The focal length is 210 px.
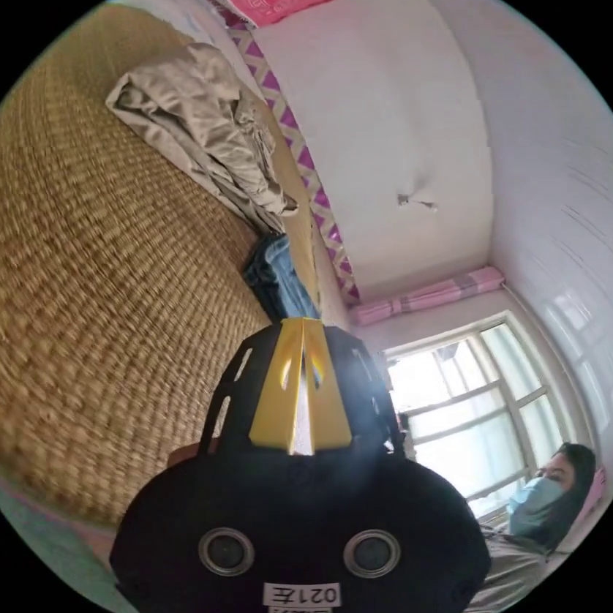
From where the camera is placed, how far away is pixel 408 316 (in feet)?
10.321

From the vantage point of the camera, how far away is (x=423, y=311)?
3.086 metres

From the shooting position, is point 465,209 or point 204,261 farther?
point 465,209

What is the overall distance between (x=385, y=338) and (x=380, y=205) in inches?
76.32

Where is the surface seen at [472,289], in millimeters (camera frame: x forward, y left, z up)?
(2759, -2739, 319)

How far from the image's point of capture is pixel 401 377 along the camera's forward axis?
9.068 feet

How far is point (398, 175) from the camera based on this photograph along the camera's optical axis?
215.8cm

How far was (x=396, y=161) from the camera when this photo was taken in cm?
203.3

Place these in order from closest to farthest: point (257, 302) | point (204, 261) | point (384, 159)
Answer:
point (204, 261), point (257, 302), point (384, 159)

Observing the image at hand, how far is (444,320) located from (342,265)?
185.3 cm

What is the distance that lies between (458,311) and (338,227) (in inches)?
92.39

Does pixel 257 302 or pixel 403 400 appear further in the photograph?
pixel 403 400

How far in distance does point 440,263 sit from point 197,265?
366.4 cm

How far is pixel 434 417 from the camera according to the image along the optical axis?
2181 millimetres

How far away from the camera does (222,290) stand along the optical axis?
317mm

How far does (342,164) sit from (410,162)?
33.42 inches

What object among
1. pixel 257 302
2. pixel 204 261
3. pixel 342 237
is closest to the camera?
pixel 204 261

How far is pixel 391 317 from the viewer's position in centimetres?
324.2

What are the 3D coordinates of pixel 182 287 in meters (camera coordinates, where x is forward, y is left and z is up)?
(0.235, 0.158, 0.025)

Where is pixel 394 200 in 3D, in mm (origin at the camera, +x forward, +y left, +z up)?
(2402, -1162, 1416)

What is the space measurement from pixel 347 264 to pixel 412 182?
1.522 meters

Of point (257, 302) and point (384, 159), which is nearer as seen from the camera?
point (257, 302)

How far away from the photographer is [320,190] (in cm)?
238.2
